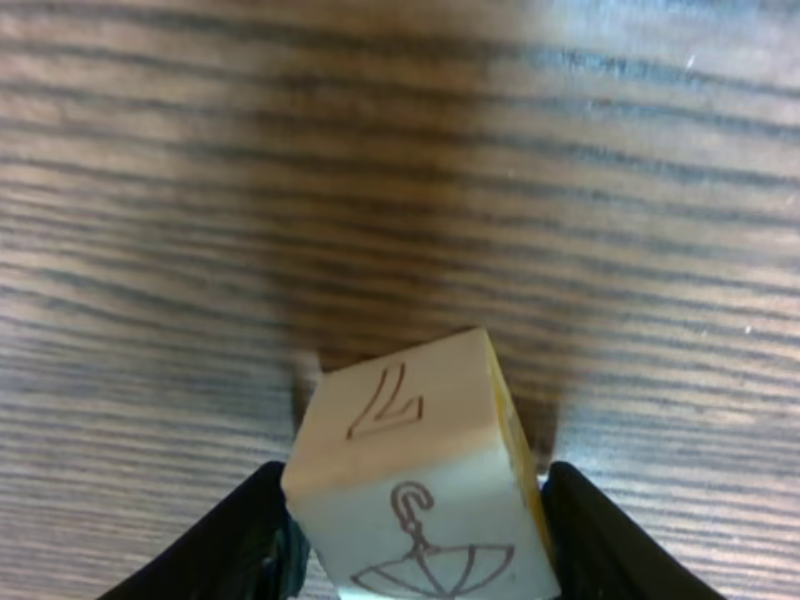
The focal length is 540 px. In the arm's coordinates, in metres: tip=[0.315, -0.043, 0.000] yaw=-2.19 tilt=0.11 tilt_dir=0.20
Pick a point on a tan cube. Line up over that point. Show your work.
Tan cube: pixel (410, 485)
Going straight down, the gripper lands at: (398, 492)
Gap right in the picture ≈ 0.003 m
Gap up in the picture ≈ 0.017 m
Picture right, in the arm's axes = (cos(yaw), sin(yaw)) = (cos(-2.19), sin(-2.19)) = (-0.580, -0.814)
Picture up, in the arm's axes = (-sin(yaw), cos(yaw)) = (0.814, -0.580)
Move = gap right × picture right + gap up × picture up = 0.003 × (-0.580, -0.814) + 0.017 × (0.814, -0.580) = (0.012, -0.012) m
Goal = tip + move = (0.315, -0.043) + (0.012, -0.012) = (0.327, -0.055) m
Length of the move = √(0.012² + (-0.012)²) = 0.017 m
Lined up before the move (within 0.02 m)? 0.017 < 0.02, so yes
